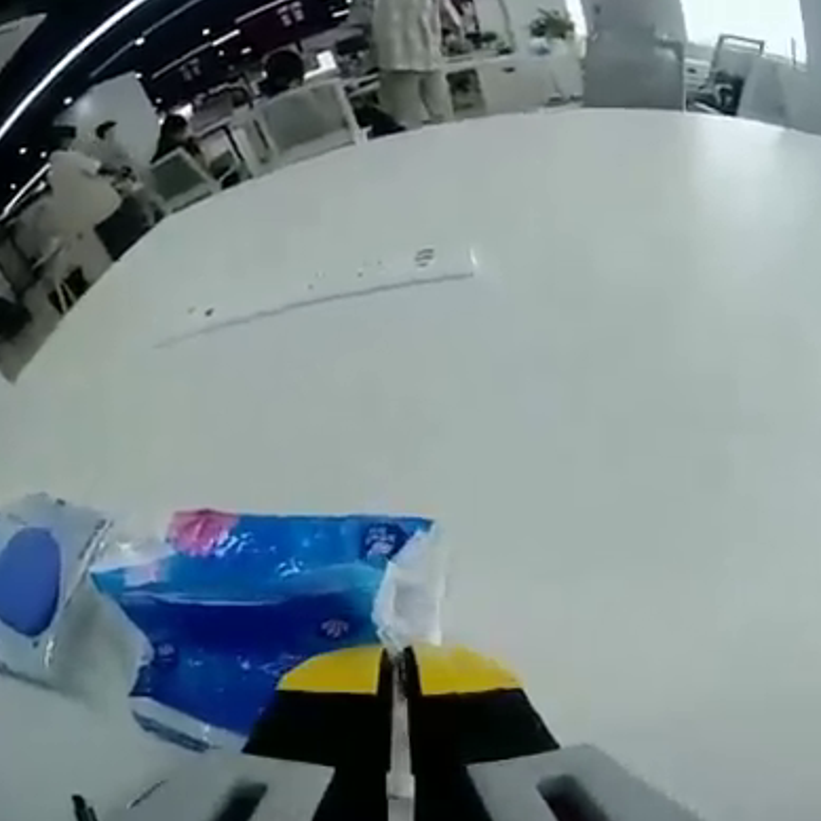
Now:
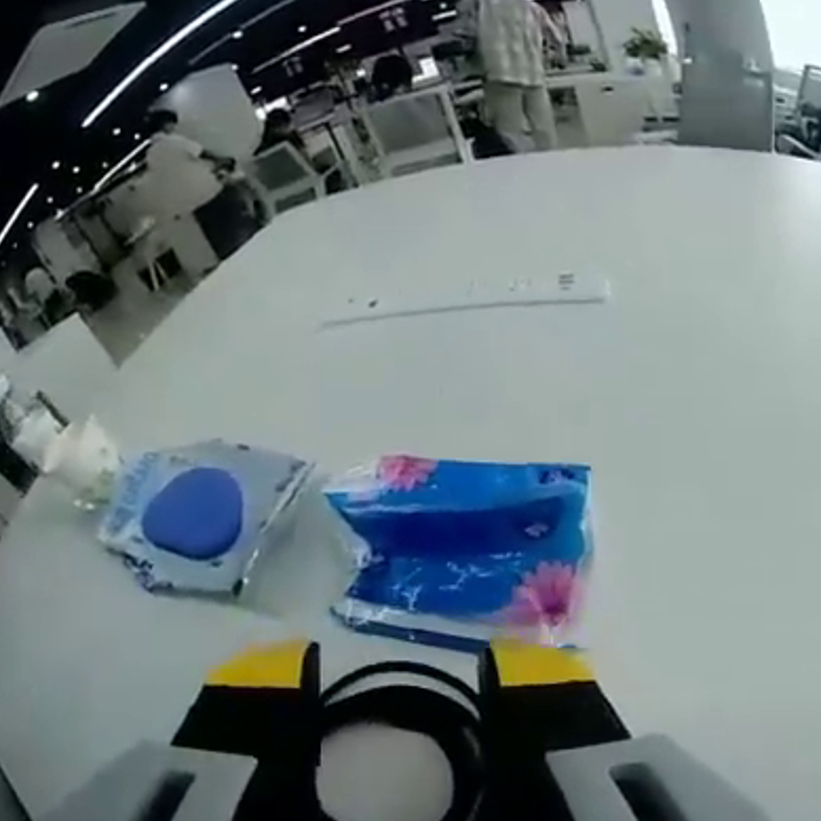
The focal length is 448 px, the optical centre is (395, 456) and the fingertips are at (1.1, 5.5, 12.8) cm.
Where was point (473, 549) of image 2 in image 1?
[264, 647]
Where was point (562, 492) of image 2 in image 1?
[351, 586]
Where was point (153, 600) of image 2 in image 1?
[1, 682]
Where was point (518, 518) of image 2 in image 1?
[310, 612]
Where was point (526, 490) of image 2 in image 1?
[317, 577]
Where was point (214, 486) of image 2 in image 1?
[38, 549]
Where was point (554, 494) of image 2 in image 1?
[343, 587]
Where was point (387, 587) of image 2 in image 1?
[176, 686]
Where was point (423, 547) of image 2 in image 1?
[206, 639]
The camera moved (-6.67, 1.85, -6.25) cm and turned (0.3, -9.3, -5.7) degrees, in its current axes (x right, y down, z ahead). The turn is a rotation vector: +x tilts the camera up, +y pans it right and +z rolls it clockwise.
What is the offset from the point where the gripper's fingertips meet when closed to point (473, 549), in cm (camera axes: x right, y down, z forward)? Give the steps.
In image 1: (264, 647)
Lens distortion: too large to triangulate
Estimated depth ≈ 21.0 cm
Right of the camera ≈ 3.8 cm
Down from the camera ≈ 4.5 cm
From the fingertips = (right, down, depth) - fingertips = (3.8, 4.5, 21.0) - (1.1, 5.5, 12.8) = (2.7, -1.0, 8.2) cm
Between the fingers? no
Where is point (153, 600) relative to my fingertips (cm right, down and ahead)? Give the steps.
In image 1: (1, 682)
Lens distortion: too large to triangulate
Estimated depth ≈ 28.3 cm
Right of the camera ≈ -17.9 cm
Down from the camera ≈ 10.7 cm
From the fingertips = (right, down, depth) - fingertips = (-17.9, 10.7, 28.3) - (1.1, 5.5, 12.8) = (-19.0, 5.2, 15.5) cm
Between the fingers? no
